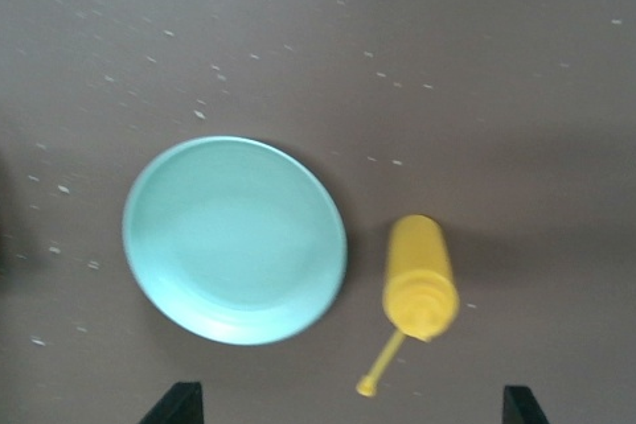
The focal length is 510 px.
- Would the plate at (234, 234) go between two walls 0.41 m apart? Reply YES or NO.
- YES
